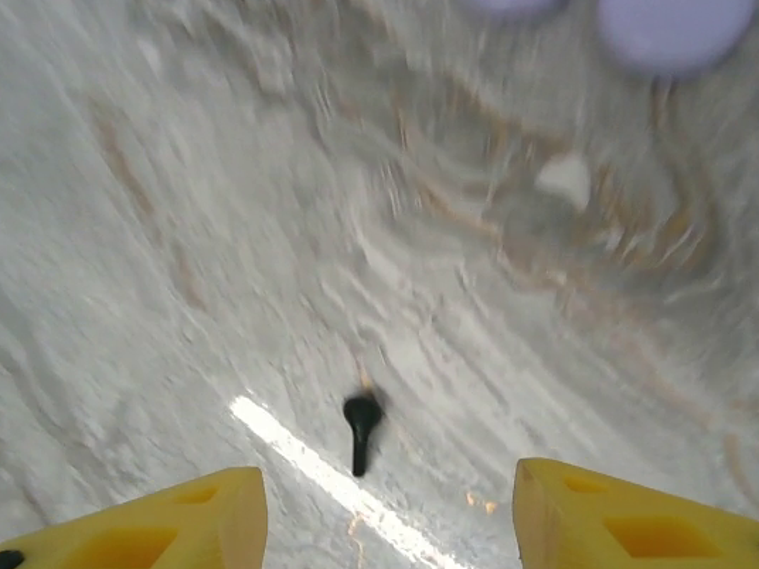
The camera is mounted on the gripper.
1. Which edge should a side-to-side scan start from, left or right, if the black earbud @ column 363, row 412 is meant to come after the lilac disc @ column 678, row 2?
right
2. Counting objects from the left edge of the photo, would the black earbud @ column 363, row 412 be counted before the lilac disc?
yes
3. Moving your eyes upward from the bottom of the picture, which do you hit first: the lilac disc or the black earbud @ column 363, row 412?
the black earbud
